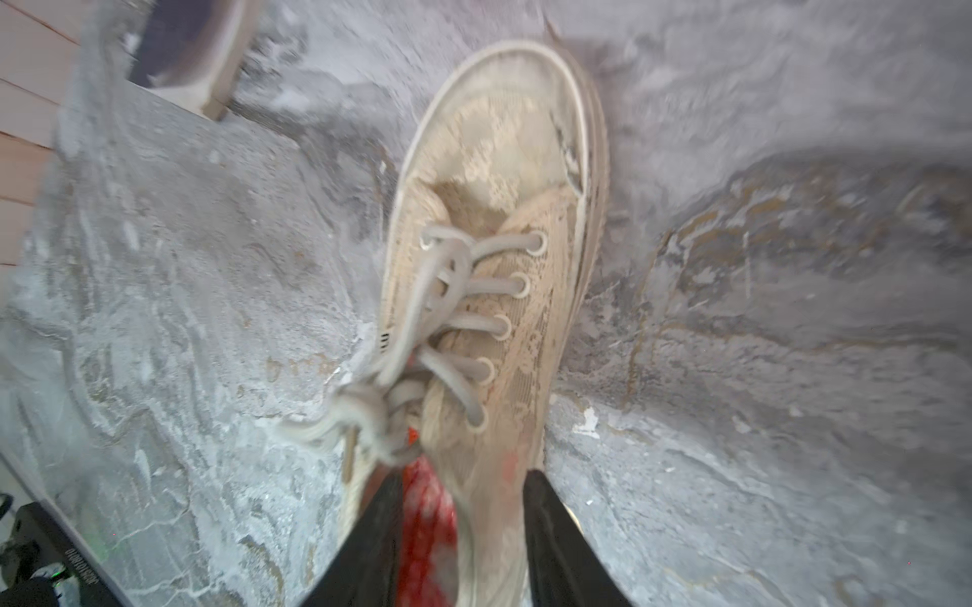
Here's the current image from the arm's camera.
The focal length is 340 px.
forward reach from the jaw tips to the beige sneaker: 9 cm.
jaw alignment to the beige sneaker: 1 cm right; 6 cm up.
